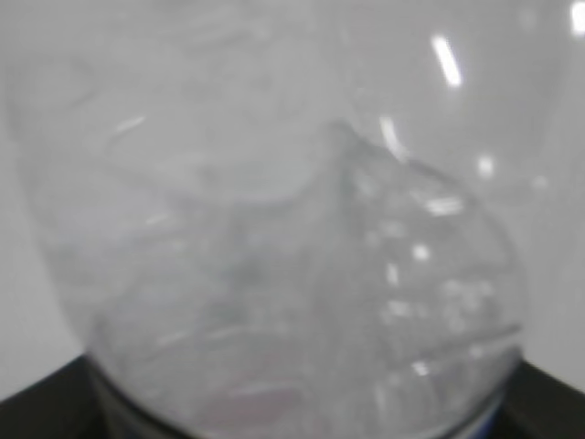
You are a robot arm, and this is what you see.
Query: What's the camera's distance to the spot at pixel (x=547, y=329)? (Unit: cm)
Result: roughly 30.2 centimeters
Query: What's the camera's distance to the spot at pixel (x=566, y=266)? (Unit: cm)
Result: roughly 31.0 centimeters
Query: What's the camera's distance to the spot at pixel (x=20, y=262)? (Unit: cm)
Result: roughly 31.1 centimeters
